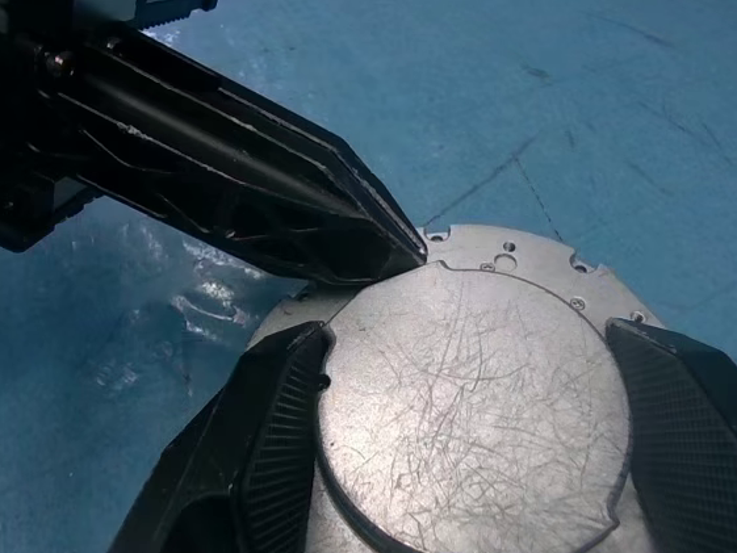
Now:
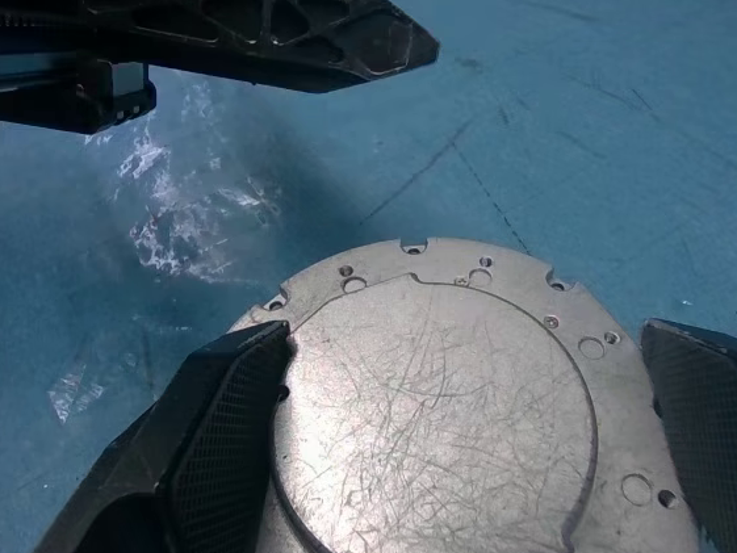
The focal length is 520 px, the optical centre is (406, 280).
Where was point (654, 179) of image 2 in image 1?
[722, 225]
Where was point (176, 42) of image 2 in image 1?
moved
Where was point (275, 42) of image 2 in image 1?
moved
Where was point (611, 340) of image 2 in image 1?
moved
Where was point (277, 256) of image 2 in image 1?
hidden
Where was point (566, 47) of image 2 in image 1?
[638, 71]
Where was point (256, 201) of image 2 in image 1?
hidden
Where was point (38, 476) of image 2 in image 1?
[64, 463]
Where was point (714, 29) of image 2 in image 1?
out of view
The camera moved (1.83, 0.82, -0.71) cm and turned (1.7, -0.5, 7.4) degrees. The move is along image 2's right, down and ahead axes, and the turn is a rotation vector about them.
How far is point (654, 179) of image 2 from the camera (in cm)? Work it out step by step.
In image 1: (722, 225)
Lens distortion: small
Corrected for the turn = (722, 225) rotated by (-1.7, 0.5, -7.4) degrees = (718, 200)
Disparity in x = 718 − 654 = 64 px
Pixels from centre = 718 − 406 = 312 px
Depth = (focal length × move right − pixels from centre × move ahead) / disparity = (520 × 1.83 − 312 × (-0.71)) / 64 = (951.6 − (-221.52)) / 64 = 1173.12 / 64 = 18.3 cm
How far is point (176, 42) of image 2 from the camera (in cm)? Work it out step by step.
In image 1: it moved, so can't triangulate
Depth by eye ≈ 10.3 cm
